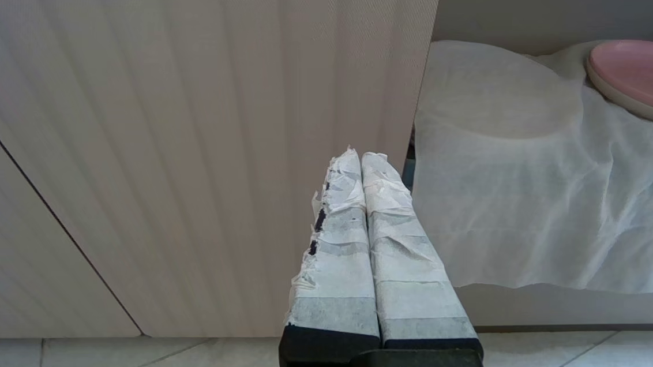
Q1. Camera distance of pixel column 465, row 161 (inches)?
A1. 17.0 inches

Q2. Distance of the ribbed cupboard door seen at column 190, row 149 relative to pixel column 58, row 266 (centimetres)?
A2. 31.0 centimetres

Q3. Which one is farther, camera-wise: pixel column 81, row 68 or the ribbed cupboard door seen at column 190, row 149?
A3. the ribbed cupboard door seen at column 190, row 149

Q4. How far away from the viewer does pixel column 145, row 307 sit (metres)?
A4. 0.598 metres

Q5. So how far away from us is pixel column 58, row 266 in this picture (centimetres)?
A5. 51.5 centimetres

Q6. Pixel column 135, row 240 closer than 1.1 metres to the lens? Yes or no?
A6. yes

